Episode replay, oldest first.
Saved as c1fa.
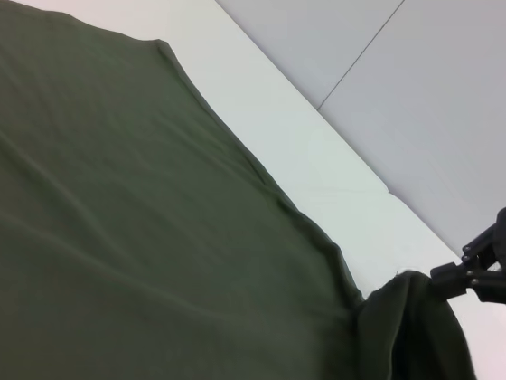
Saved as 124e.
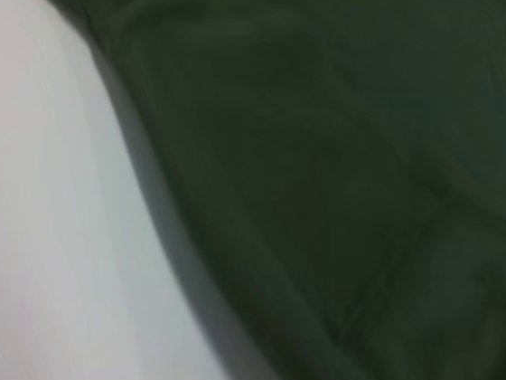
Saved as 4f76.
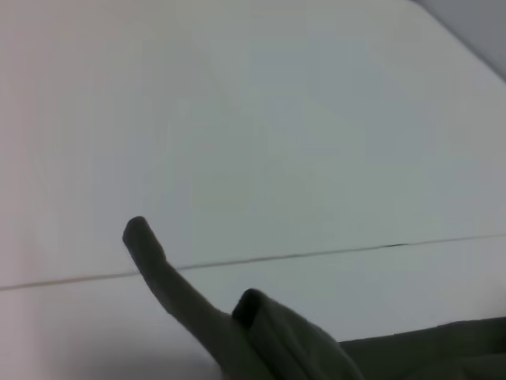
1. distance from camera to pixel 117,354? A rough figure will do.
Around 0.33 m.
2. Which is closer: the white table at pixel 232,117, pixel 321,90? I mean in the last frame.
The white table at pixel 232,117.
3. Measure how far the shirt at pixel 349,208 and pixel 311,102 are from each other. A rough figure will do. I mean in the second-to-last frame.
Around 0.06 m.
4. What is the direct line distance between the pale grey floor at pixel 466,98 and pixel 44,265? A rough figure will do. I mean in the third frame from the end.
Around 0.66 m.
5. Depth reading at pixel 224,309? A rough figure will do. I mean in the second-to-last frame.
Around 0.22 m.
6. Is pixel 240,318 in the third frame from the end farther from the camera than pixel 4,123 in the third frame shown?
Nope.
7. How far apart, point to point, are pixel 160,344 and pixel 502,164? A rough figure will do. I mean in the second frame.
Around 0.23 m.
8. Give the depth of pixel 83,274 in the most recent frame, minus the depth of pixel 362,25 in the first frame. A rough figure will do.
-0.53 m.
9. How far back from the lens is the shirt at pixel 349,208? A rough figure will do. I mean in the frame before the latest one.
Around 0.27 m.
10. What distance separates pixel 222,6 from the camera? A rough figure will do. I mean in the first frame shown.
Around 1.07 m.
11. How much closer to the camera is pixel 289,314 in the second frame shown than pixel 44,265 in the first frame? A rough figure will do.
0.07 m.
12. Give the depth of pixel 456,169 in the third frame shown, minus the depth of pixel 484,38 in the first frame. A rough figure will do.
-0.14 m.
